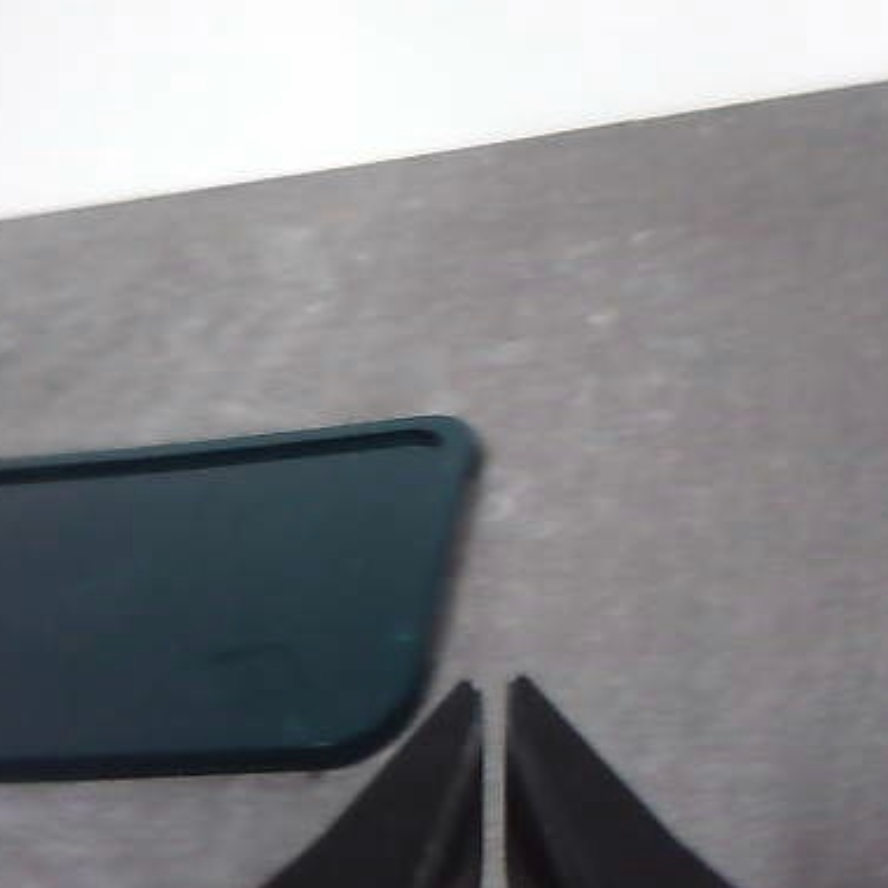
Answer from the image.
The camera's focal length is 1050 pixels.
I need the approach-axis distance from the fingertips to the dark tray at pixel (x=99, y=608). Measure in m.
0.207 m
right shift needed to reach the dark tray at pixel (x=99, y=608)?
No
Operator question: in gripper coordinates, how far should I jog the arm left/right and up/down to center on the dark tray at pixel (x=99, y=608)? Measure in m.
Left: 0.130 m and down: 0.101 m
